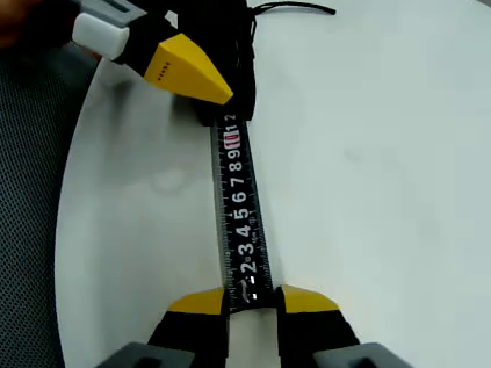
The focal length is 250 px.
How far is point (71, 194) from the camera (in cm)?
16.0
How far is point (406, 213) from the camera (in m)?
0.140
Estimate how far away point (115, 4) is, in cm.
9.5
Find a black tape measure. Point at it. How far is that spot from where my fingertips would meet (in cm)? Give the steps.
Where the fingertips would meet: at (261, 282), depth ≈ 12.5 cm
Black tape measure: at (248, 284), depth ≈ 11.5 cm
Ahead = object depth - fingertip depth = 11.5 - 12.5 = -1.0 cm
Right of the fingertips ≈ -0.7 cm
Down from the fingertips ≈ -0.4 cm
Straight-line distance = √(ahead² + right² + down²) = √((-1.0)² + (-0.7)² + (-0.4)²) = 1.3 cm
